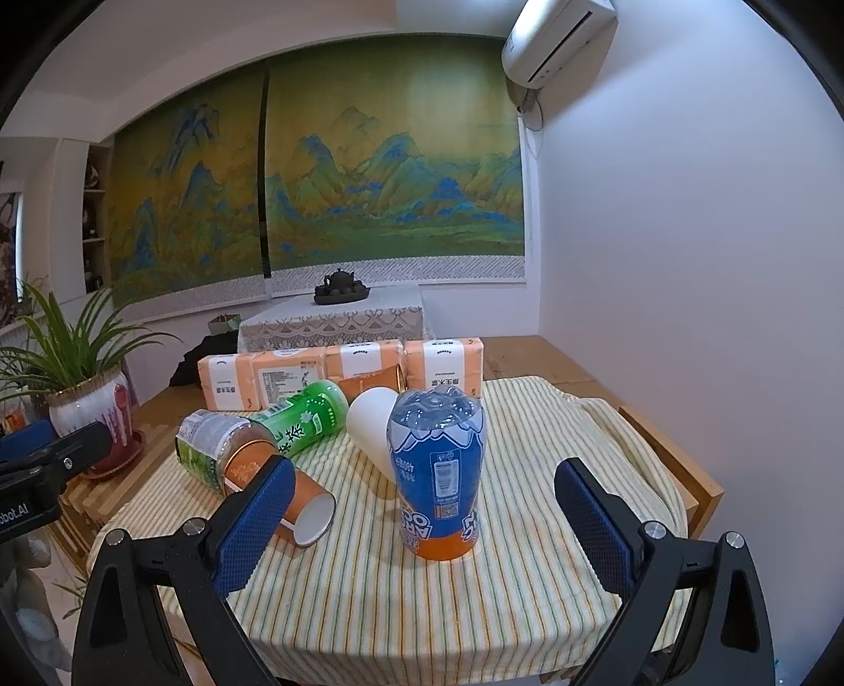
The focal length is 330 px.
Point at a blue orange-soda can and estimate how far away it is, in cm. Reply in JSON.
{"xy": [435, 429], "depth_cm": 18.2}
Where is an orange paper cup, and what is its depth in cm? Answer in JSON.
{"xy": [309, 515], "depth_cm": 22.3}
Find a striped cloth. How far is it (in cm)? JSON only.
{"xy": [349, 608], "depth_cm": 17.7}
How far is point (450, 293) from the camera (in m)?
1.799
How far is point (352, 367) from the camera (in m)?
0.454
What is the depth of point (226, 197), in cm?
149.3
